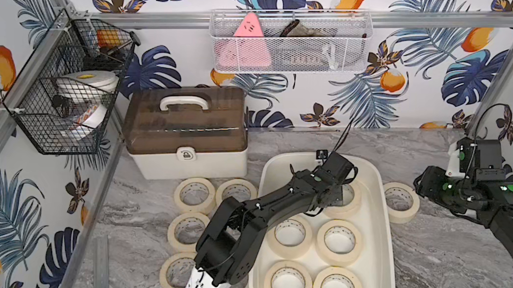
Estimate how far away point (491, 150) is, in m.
0.619
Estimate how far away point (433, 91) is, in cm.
114.7
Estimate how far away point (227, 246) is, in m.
0.630
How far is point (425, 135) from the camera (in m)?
1.224
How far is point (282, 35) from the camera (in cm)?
93.7
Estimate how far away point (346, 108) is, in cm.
120.5
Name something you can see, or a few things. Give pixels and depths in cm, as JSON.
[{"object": "brown lidded white toolbox", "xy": [176, 134], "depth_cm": 98.4}, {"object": "white round item in basket", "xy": [85, 85], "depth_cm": 80.6}, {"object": "pink triangle ruler", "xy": [247, 48], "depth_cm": 88.5}]
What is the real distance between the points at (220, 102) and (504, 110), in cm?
84.6
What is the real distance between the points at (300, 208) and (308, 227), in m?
0.248
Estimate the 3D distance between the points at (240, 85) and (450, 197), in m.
0.694
